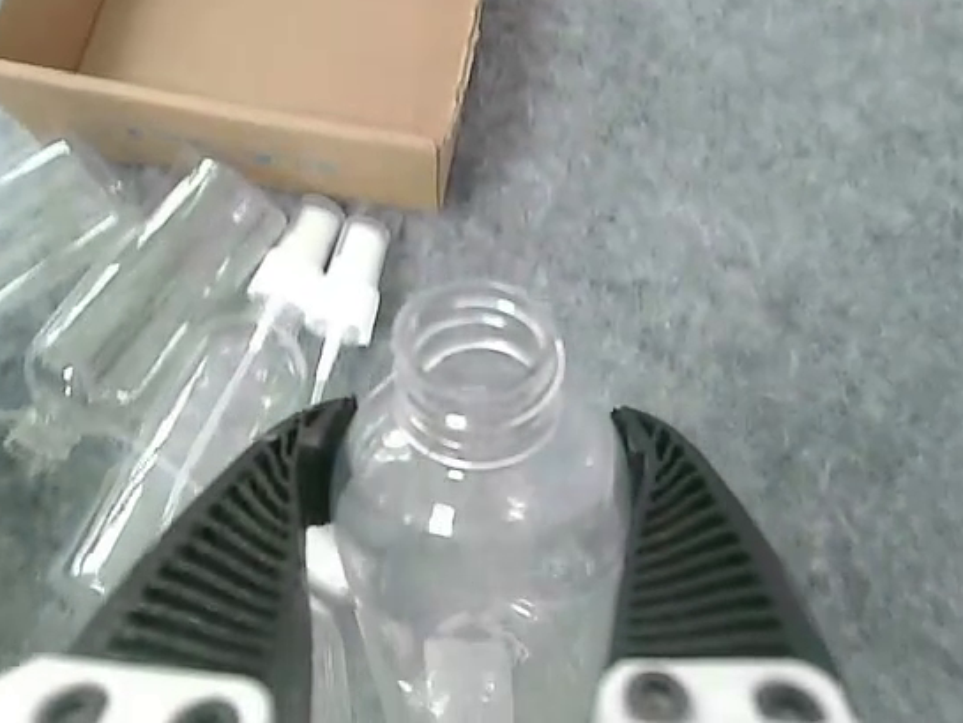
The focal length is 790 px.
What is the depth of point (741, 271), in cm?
30.2
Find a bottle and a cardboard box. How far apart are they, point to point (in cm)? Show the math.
Bottle: at (481, 483), depth ≈ 11.2 cm
Cardboard box: at (269, 23), depth ≈ 33.0 cm
Difference in the image plane ≈ 16.6 cm
Depth difference = 33.0 - 11.2 = 21.8 cm
Total distance = √(difference in the image plane² + depth difference²) = √(16.6² + 21.8²) = 27.4 cm
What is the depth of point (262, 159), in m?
0.283
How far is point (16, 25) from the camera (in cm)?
28.5
